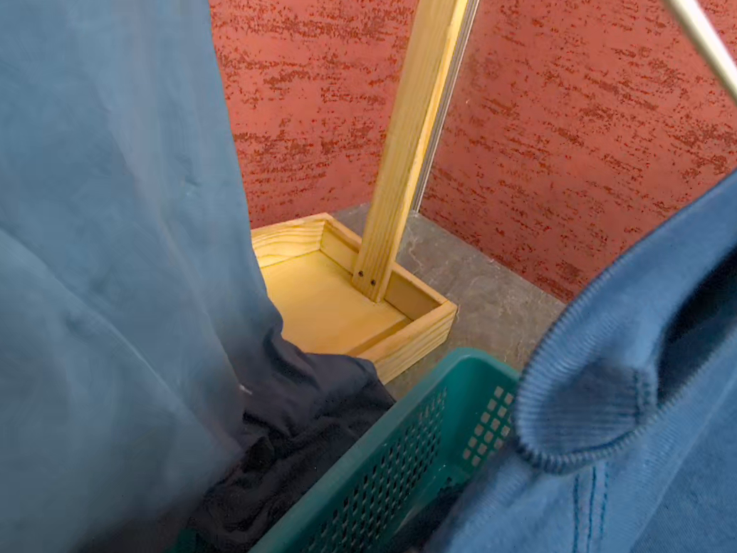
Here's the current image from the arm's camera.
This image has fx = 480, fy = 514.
<question>between point (117, 346) and point (470, 311) which is further from camera</question>
<answer>Point (470, 311)</answer>
<question>Work out how far point (394, 509) is from the camera's viewpoint. No need to be exact.</question>
<answer>15 in</answer>
<question>What depth would a depth sensor at the camera report for point (386, 536)? No need to be exact.</question>
<answer>15 in</answer>
<question>Checking: how far is point (79, 369) from my camera right now? No need to be exact.</question>
<answer>6 in</answer>
<question>Point (107, 221) is how far from the camera? No need to be exact.</question>
<answer>6 in</answer>
<question>For this image, determine the depth of point (77, 172). No need to be exact.</question>
<answer>5 in</answer>
